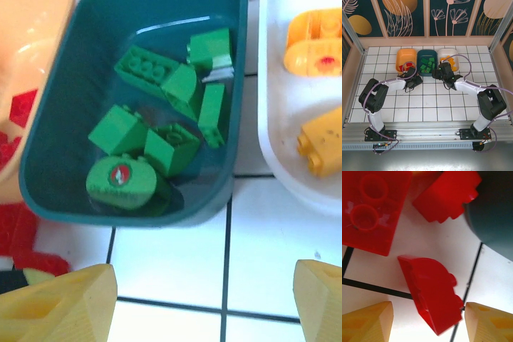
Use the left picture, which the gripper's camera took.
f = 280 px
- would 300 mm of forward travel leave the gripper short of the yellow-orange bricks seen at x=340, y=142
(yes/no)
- No
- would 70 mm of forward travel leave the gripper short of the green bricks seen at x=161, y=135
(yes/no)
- Yes
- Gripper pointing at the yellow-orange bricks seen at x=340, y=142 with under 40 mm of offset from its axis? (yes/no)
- No
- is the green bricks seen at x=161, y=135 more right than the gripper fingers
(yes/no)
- No
